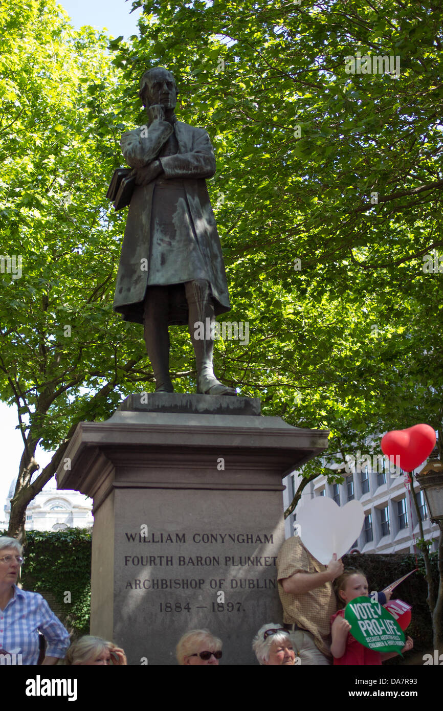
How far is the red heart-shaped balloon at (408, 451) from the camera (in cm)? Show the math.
Edges: (380, 443), (436, 443)
Actual span ≈ 34.3 cm
Span in pixels = 436 - 380 = 56 px
Focal length ≈ 830 px
Distance = focal length · actual span / span in pixels = 830 · 34.3 / 56 = 508.4 cm
